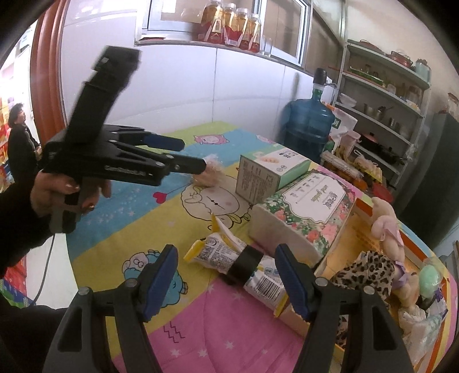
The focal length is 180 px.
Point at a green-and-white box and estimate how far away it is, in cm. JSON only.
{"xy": [266, 170], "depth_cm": 20.3}
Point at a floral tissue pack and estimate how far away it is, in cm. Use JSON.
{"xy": [306, 215], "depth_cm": 15.8}
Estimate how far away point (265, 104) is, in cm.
71.1
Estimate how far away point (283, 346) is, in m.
0.11
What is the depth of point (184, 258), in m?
0.17
